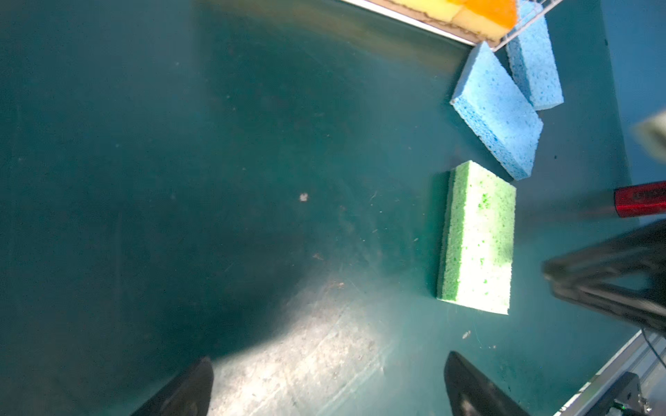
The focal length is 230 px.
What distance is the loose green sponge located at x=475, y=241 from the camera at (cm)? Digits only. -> 19.3
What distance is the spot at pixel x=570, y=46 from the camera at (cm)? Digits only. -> 34.1
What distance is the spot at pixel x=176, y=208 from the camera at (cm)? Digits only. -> 12.6
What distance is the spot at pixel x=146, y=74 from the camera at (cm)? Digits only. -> 12.5
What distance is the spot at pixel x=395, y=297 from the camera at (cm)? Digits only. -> 18.1
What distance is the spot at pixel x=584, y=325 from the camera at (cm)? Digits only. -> 30.1
